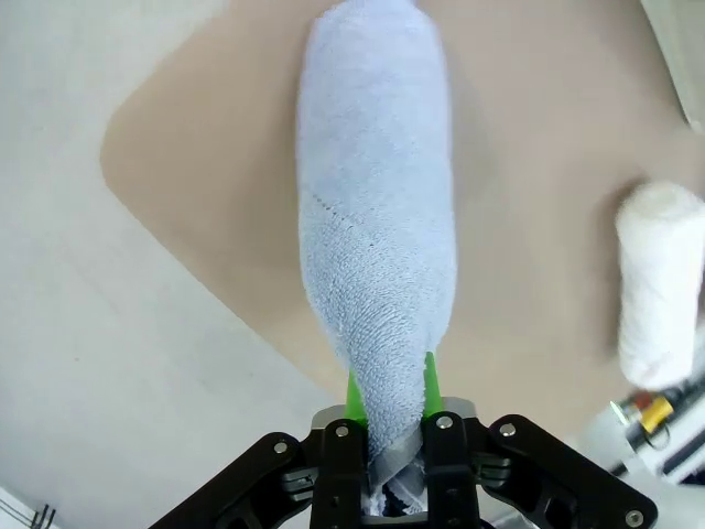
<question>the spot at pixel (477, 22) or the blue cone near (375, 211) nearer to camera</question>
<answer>blue cone near (375, 211)</answer>
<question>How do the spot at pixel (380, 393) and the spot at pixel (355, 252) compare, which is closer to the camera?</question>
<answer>spot at pixel (380, 393)</answer>
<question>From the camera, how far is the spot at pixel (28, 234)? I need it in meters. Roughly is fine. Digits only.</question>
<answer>1.08</answer>
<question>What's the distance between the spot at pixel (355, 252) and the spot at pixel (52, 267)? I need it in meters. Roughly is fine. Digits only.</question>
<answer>1.46</answer>
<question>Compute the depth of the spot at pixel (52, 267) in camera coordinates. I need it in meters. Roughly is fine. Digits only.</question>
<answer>1.14</answer>
